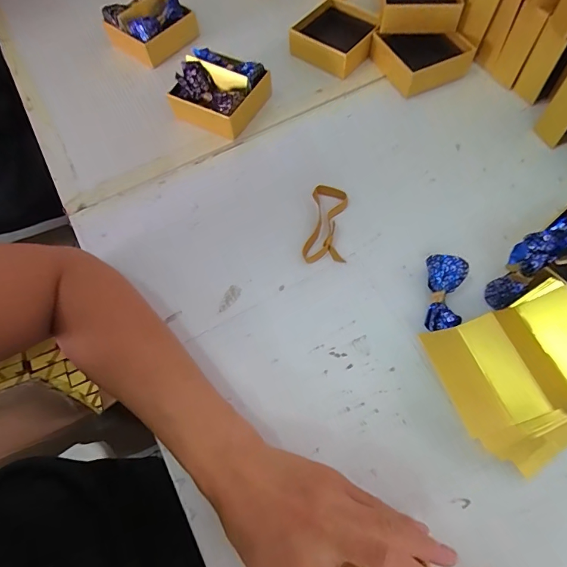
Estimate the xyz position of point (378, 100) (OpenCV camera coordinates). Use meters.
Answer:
(0.113, -0.218, 0.471)

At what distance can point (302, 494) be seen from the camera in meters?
0.248

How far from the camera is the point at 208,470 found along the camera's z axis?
26.8 centimetres

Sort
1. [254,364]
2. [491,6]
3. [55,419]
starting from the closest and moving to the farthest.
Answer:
[254,364] < [491,6] < [55,419]

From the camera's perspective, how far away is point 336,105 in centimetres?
47.4

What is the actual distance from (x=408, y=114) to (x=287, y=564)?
17.79 inches

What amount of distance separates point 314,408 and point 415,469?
8.9cm

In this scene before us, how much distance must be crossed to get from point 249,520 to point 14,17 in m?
0.849

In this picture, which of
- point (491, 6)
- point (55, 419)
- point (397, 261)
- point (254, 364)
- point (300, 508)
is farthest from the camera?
point (55, 419)

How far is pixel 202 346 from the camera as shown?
354 mm

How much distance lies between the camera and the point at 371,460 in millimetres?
310

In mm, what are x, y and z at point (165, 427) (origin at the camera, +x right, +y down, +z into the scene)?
(-86, 106, 289)

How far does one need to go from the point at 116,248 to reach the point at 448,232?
0.338 meters

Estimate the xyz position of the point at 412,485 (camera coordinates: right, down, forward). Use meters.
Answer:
(0.098, 0.153, 0.299)

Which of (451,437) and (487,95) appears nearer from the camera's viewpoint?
(451,437)

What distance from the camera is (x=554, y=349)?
30.5 cm

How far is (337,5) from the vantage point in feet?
1.665

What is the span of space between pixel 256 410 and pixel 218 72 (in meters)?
0.363

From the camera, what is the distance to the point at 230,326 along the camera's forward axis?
0.361 m

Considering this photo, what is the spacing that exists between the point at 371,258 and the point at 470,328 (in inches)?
4.36

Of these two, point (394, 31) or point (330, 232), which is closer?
point (330, 232)

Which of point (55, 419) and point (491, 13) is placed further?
point (55, 419)

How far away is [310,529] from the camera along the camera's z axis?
0.230 meters
